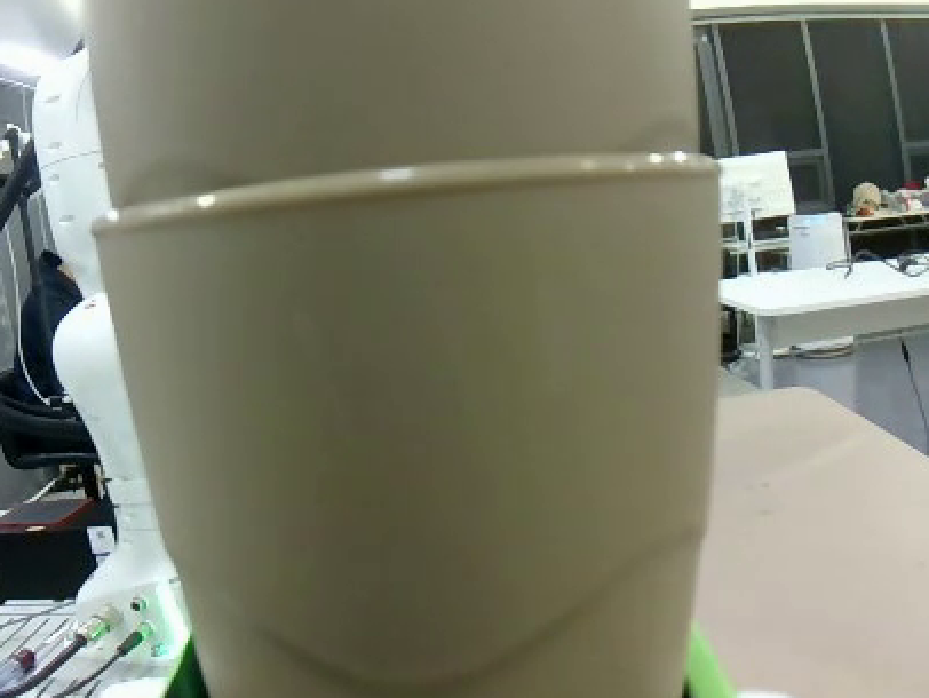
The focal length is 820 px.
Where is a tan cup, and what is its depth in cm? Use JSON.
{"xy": [422, 387], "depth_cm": 6.5}
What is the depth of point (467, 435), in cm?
6.6
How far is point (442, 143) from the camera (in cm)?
6.2
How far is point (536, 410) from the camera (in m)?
0.07
